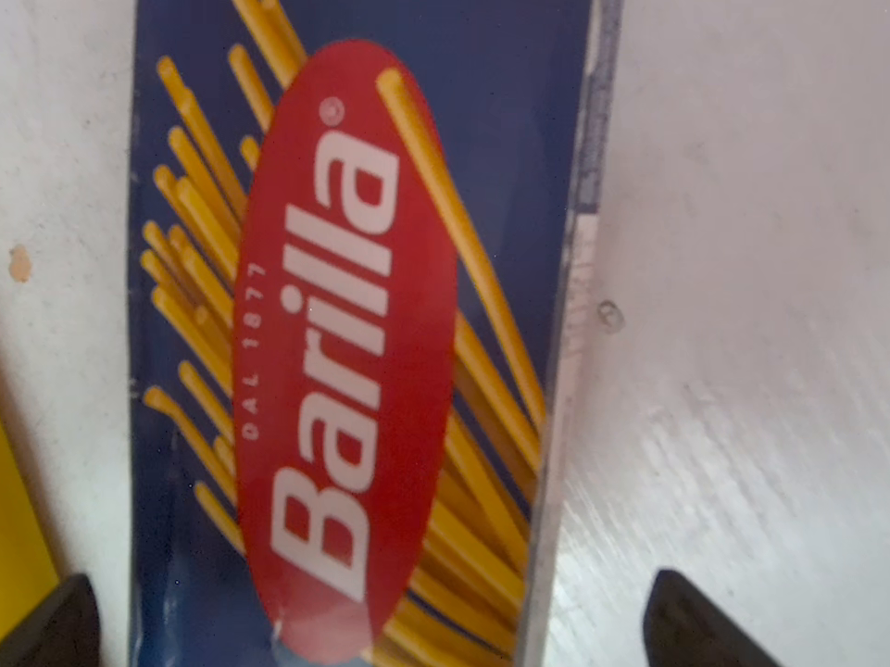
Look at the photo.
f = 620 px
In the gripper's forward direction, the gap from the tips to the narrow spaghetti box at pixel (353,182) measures 0.7 in.
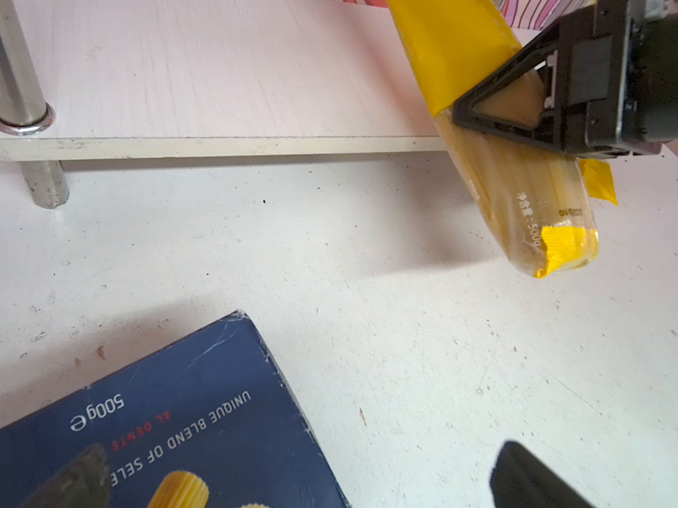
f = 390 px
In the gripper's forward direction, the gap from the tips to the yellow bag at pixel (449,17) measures 9.5 in.
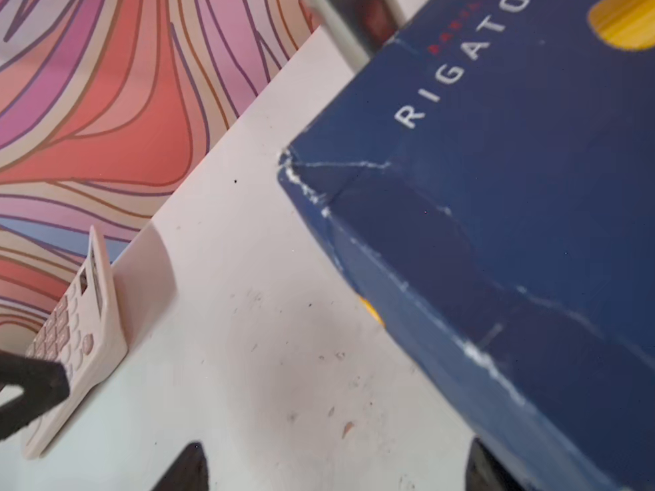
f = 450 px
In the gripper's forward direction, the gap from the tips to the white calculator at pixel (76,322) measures 9.1 in.
